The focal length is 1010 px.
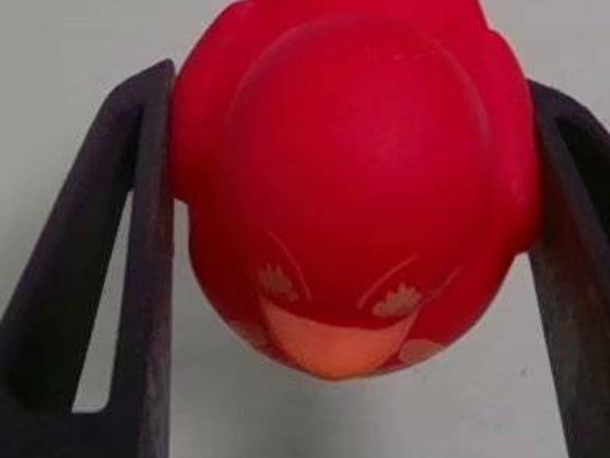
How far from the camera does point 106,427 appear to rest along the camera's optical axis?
85mm

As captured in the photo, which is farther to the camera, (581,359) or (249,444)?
(249,444)

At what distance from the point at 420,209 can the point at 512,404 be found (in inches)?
3.27

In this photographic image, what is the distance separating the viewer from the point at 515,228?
11.7 centimetres

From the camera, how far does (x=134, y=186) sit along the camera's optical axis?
0.372 ft

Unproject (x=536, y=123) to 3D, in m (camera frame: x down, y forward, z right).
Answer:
(-0.013, 0.123, 0.028)

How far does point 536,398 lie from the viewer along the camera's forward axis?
175mm

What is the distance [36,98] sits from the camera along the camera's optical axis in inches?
8.05

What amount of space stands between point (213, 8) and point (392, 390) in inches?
3.56

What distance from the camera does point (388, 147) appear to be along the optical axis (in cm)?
9.9

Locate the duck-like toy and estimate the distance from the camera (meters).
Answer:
[357,147], 0.099 meters

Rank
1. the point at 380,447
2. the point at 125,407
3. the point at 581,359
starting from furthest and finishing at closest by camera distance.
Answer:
1. the point at 380,447
2. the point at 581,359
3. the point at 125,407

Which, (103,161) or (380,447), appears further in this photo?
(380,447)

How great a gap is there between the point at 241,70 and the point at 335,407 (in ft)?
0.247

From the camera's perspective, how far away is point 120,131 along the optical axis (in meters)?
0.123

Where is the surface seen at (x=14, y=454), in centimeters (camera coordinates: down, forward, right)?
(1.8, 8.3, -2.4)

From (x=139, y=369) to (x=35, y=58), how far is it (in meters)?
0.136

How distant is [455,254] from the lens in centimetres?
10.6
